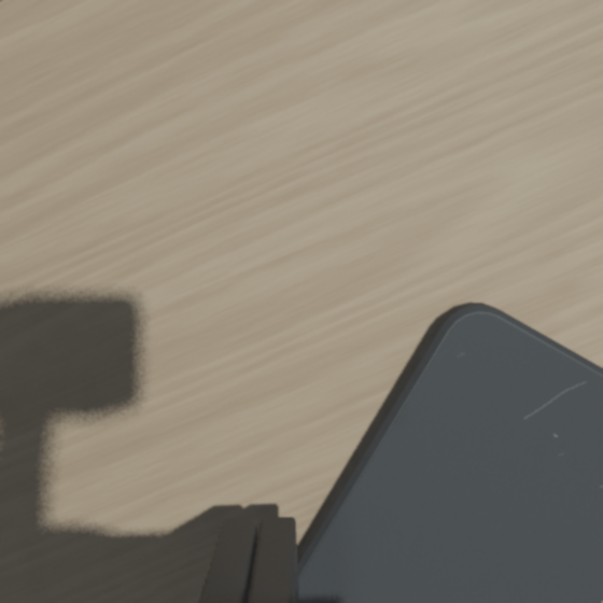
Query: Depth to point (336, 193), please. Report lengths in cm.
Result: About 15.1 cm.
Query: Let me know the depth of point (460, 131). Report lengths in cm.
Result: About 14.9 cm.
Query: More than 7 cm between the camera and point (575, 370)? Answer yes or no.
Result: Yes.
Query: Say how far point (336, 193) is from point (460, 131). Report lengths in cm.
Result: About 3.5 cm.
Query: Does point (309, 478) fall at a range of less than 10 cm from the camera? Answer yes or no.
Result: No.
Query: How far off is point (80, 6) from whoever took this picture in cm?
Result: About 14.6 cm.
